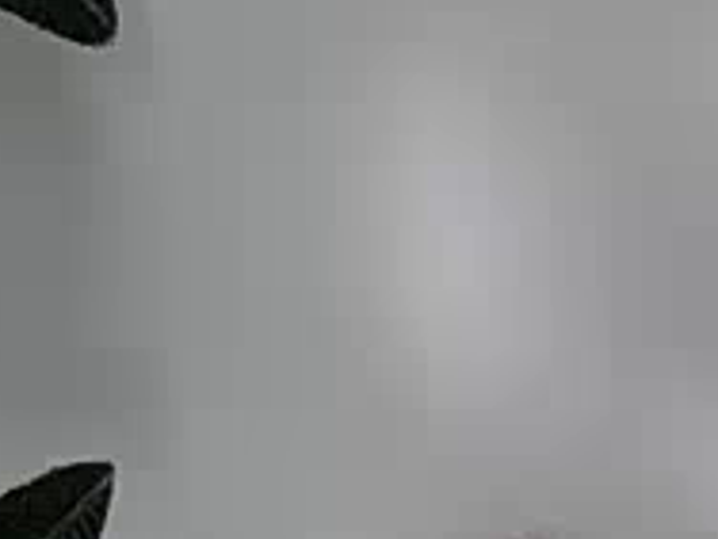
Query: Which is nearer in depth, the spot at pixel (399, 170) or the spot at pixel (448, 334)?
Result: The spot at pixel (399, 170)
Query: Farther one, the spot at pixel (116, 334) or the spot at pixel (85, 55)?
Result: The spot at pixel (116, 334)
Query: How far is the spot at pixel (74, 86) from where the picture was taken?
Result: 22.0 cm
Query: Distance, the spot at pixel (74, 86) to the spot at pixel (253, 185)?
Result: 6.2 cm
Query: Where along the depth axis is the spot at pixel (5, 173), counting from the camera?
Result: 21.9 cm
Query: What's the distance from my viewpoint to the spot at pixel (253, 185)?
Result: 26.2 cm
